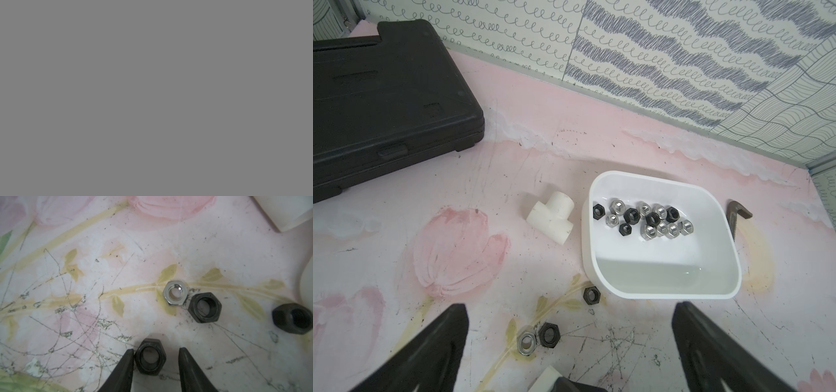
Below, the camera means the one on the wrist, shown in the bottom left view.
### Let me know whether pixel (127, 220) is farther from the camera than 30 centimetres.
no

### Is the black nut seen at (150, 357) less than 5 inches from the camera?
yes

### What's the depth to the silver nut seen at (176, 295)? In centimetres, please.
about 10.8 centimetres

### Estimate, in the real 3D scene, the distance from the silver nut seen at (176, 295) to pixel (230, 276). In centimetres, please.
about 5.8 centimetres

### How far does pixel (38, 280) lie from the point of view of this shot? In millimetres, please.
about 123 millimetres

